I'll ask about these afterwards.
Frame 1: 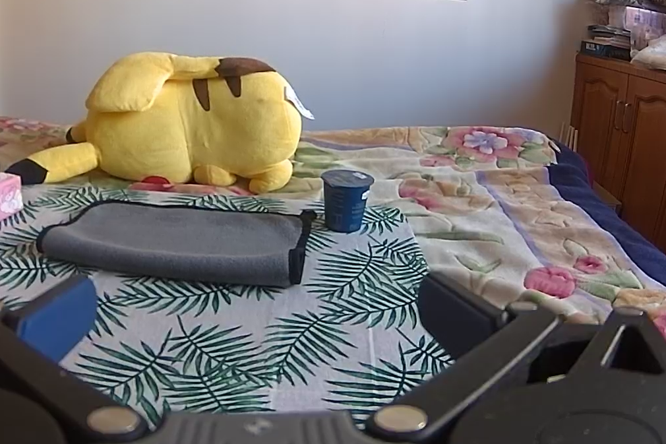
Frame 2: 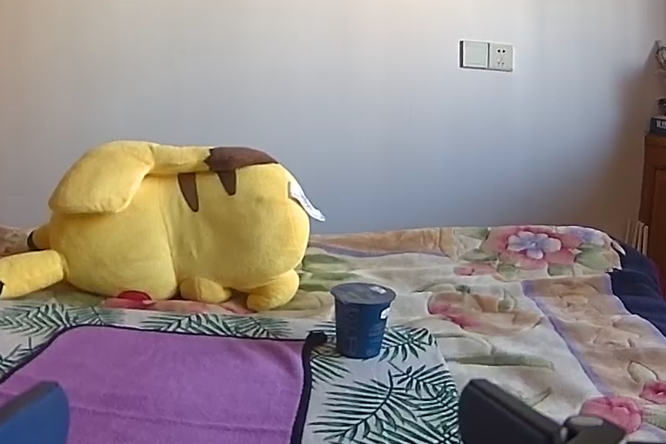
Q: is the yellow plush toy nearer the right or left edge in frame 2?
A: left
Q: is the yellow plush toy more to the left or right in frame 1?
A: left
